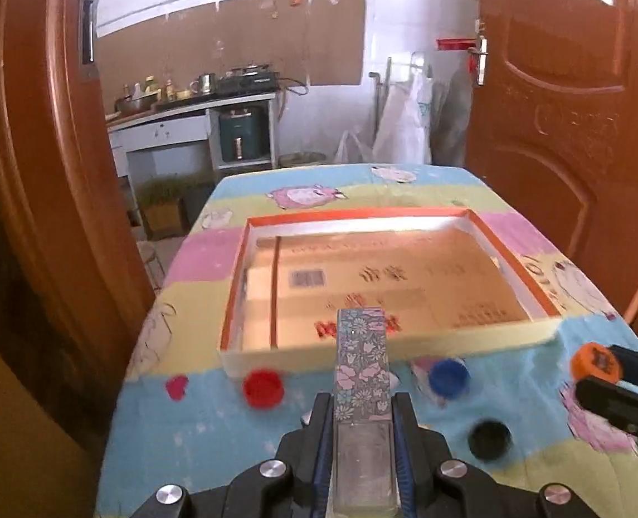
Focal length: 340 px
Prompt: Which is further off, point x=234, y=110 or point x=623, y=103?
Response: point x=234, y=110

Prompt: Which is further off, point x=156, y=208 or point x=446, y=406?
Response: point x=156, y=208

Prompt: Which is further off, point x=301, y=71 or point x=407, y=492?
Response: point x=301, y=71

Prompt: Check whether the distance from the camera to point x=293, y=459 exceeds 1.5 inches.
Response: Yes.

